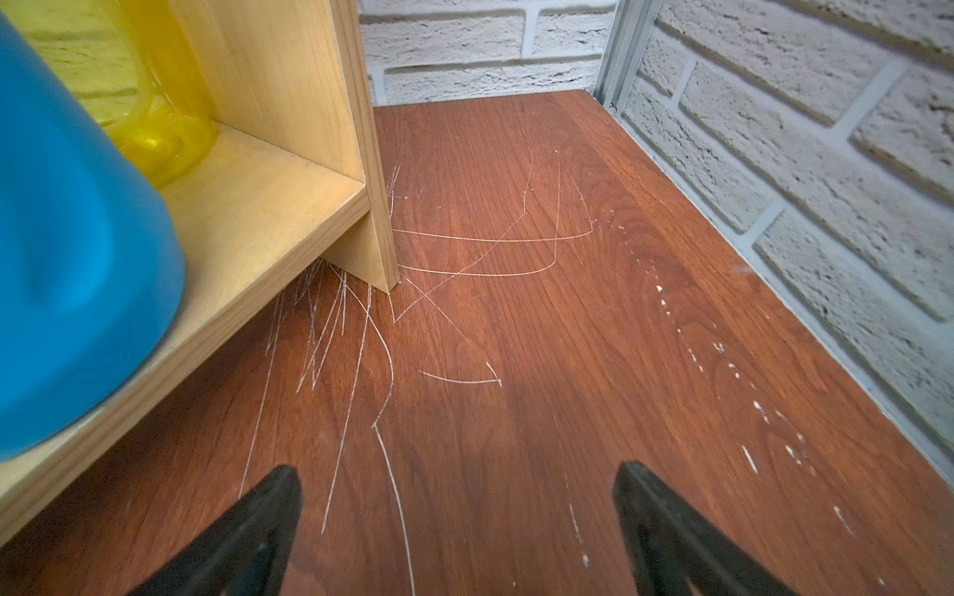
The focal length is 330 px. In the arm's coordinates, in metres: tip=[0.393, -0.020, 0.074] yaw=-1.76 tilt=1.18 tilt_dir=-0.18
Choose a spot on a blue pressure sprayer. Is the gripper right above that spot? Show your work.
Blue pressure sprayer: at (77, 259)
Where the gripper would land: (464, 523)
Error right in the picture ≈ -0.093 m
Error up in the picture ≈ 0.033 m
Picture right, in the arm's axes = (cos(yaw), sin(yaw)) = (cos(-1.76), sin(-1.76)) = (-0.188, -0.982)
Picture up, in the arm's axes = (-sin(yaw), cos(yaw)) = (0.982, -0.188)
Move = error right * picture right + error up * picture up = -0.093 * (-0.188, -0.982) + 0.033 * (0.982, -0.188) = (0.050, 0.085) m
Target = tip + move = (0.393, -0.020) + (0.050, 0.085) = (0.443, 0.065) m
Length of the move = sqrt(0.050^2 + 0.085^2) = 0.099 m
Lined up (within 0.02 m)? 0.099 >= 0.02, so no
